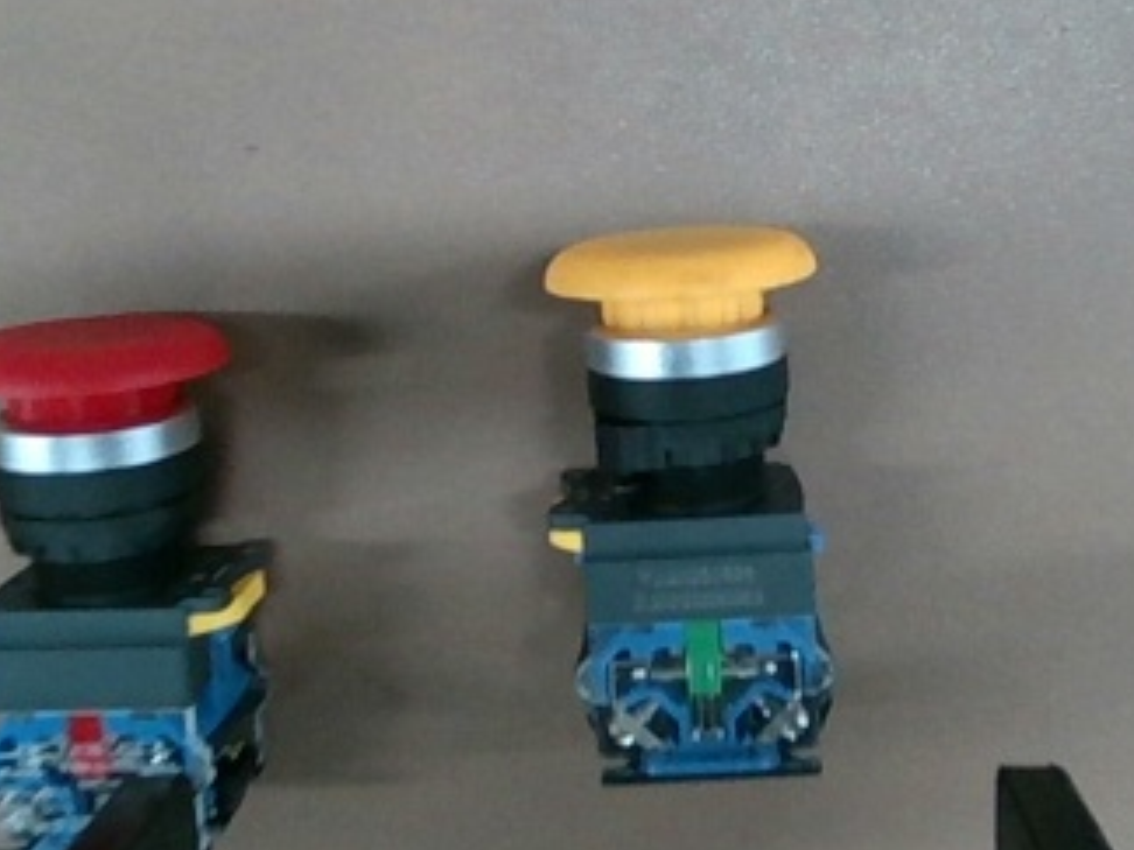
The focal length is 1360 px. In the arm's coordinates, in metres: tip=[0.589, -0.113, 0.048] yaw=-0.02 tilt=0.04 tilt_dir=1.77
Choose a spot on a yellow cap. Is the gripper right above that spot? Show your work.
Yellow cap: pixel (666, 281)
Spot straight below the gripper: (612, 695)
Error right in the image ≈ 0.009 m
Error up in the image ≈ 0.060 m
Image right, in the arm's axes = (cos(yaw), sin(yaw)) = (cos(-0.02), sin(-0.02)) = (1.000, -0.020)
Image up, in the arm's axes = (-sin(yaw), cos(yaw)) = (0.020, 1.000)
Move = error right × image right + error up × image up = 0.009 × (1.000, -0.020) + 0.060 × (0.020, 1.000) = (0.010, 0.060) m
Goal = tip + move = (0.589, -0.113) + (0.010, 0.060) = (0.599, -0.053) m
Length of the move = √(0.010² + 0.060²) = 0.061 m
Lined up (within 0.02 m)? 0.061 ≥ 0.02, so no
